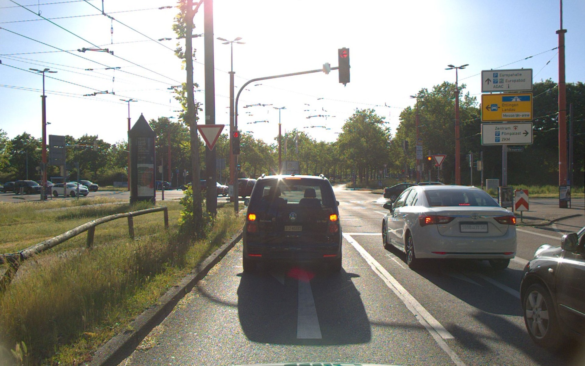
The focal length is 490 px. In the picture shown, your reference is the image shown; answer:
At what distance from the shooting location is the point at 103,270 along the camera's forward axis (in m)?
6.88

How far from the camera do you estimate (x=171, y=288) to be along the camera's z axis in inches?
253

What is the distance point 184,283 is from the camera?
269 inches

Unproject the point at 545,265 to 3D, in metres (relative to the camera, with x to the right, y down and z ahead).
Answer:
(2.44, 0.80, 4.83)

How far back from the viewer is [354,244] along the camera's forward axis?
12.0 meters

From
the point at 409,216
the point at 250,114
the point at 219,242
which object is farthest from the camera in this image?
the point at 250,114

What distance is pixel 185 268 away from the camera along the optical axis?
7511 mm

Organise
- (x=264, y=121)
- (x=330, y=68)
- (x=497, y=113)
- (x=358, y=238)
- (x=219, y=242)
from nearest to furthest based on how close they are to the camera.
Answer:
(x=219, y=242) → (x=358, y=238) → (x=330, y=68) → (x=497, y=113) → (x=264, y=121)

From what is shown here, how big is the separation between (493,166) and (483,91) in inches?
2036

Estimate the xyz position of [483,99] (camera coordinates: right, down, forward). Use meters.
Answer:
(8.51, -3.49, 22.47)

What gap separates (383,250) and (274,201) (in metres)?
3.07

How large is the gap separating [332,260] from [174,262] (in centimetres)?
264

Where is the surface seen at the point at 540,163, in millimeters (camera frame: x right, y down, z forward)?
(32920, -2067, 66578)

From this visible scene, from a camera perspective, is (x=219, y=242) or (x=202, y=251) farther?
(x=219, y=242)

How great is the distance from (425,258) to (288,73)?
10.5 meters

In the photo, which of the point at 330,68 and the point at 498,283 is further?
the point at 330,68

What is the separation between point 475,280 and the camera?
7.78m

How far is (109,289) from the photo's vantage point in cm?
601

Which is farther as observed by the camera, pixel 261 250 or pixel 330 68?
pixel 330 68

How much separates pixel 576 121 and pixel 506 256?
62.7 m

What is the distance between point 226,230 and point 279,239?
5.57m

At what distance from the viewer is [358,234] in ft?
48.1

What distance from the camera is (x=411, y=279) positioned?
786 cm
